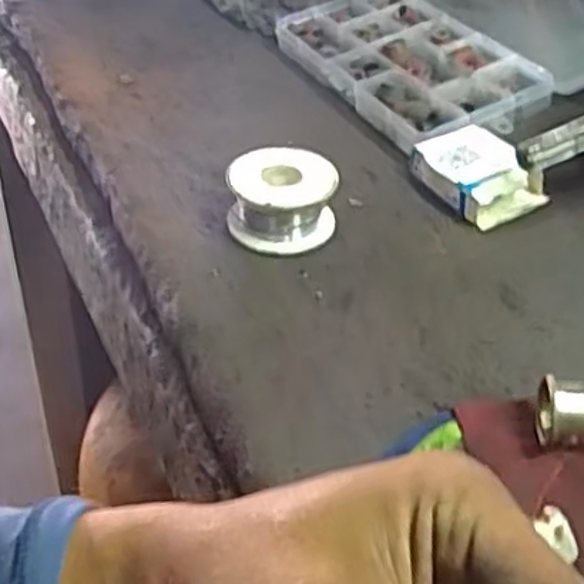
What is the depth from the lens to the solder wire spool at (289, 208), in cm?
43.5
